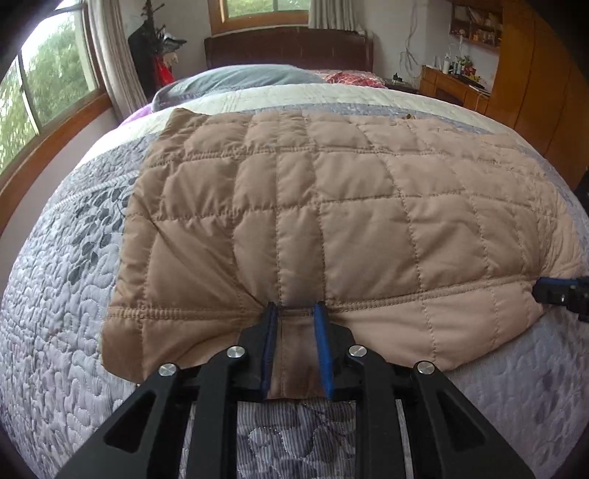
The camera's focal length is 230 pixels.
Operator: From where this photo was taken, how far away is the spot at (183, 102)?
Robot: 64.8 cm
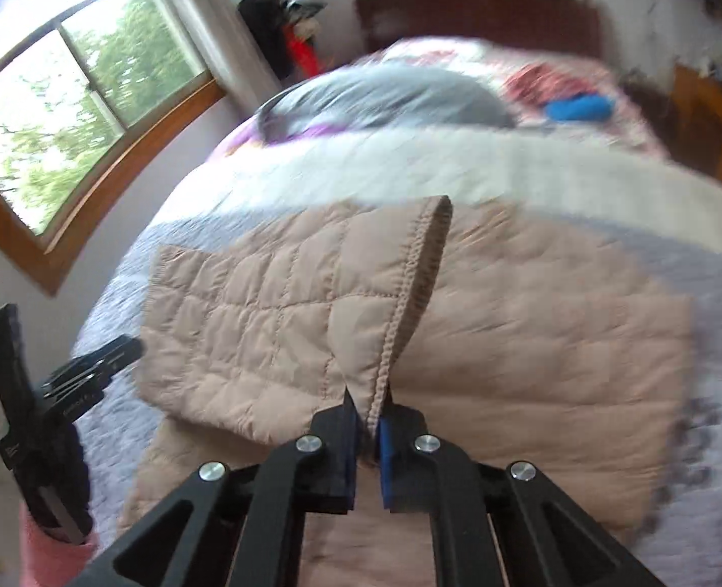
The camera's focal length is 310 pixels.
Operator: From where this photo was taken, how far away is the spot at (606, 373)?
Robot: 17.5 cm
